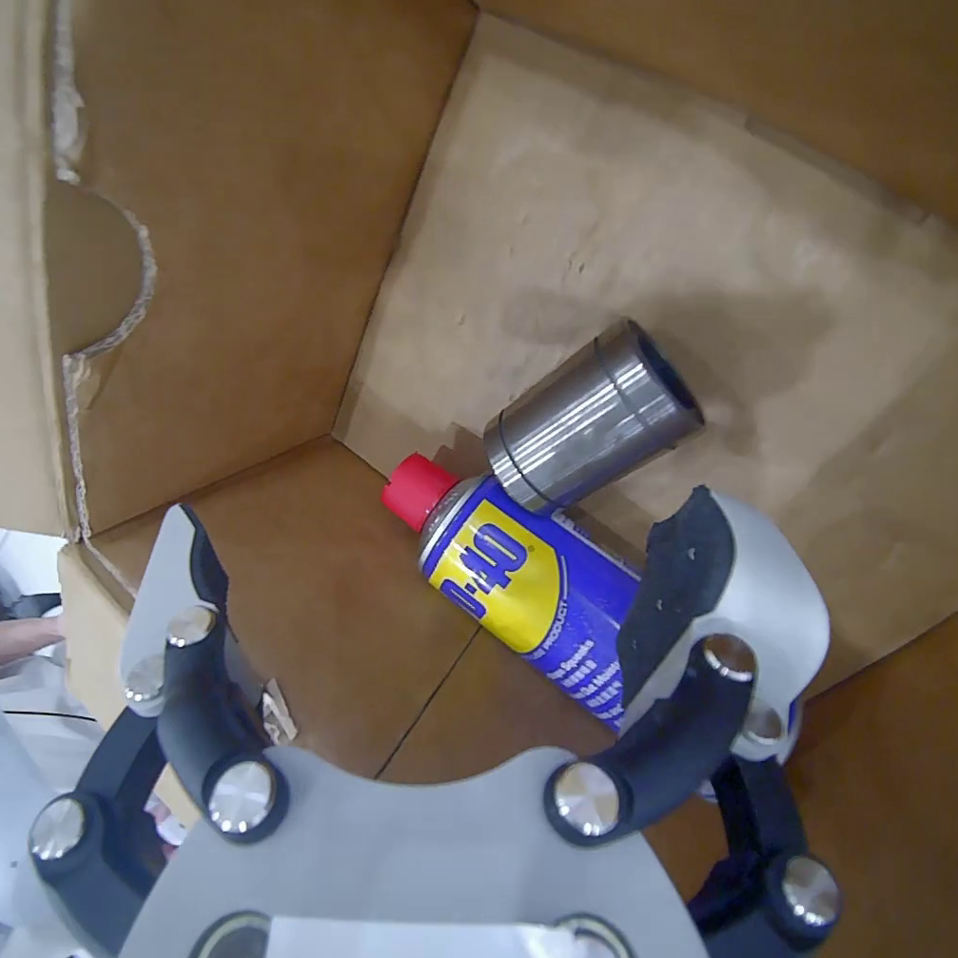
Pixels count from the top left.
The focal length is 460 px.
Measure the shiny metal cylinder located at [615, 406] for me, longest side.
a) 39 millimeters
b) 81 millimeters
b

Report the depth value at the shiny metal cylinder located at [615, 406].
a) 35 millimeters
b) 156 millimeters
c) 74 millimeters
b

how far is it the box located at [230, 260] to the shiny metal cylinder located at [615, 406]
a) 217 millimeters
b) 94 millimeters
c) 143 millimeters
c

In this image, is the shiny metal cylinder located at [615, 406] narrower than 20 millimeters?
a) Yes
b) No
b

